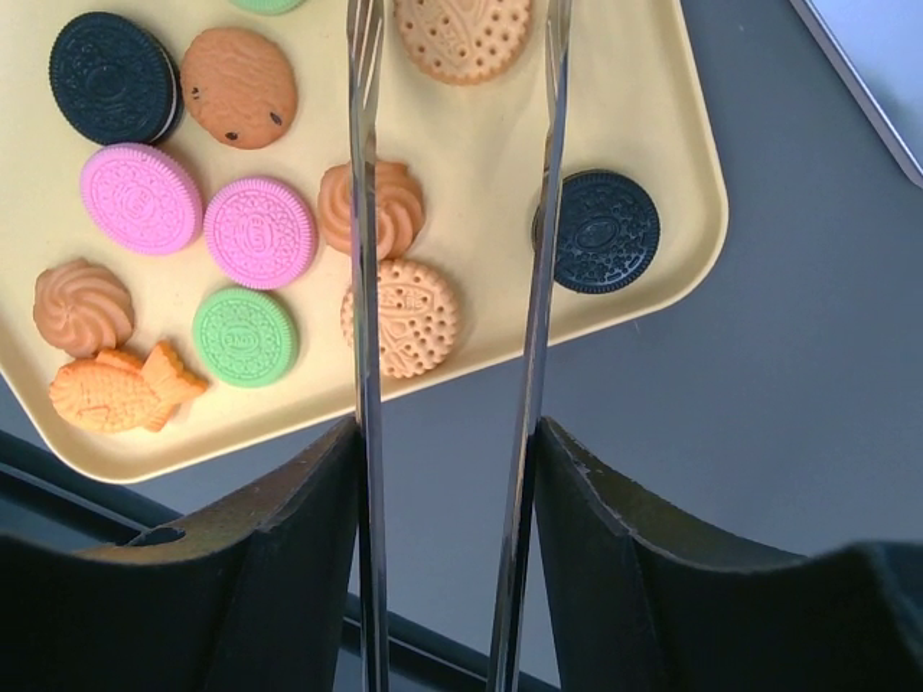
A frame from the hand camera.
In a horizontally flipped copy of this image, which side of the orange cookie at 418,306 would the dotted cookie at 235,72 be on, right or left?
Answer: Right.
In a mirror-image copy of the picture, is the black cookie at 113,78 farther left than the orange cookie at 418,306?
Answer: No.
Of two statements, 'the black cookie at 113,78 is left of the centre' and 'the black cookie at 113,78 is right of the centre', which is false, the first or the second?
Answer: The second.
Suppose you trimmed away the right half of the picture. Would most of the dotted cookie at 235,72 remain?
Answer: Yes.
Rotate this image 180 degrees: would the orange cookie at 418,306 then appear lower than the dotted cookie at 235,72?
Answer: No.
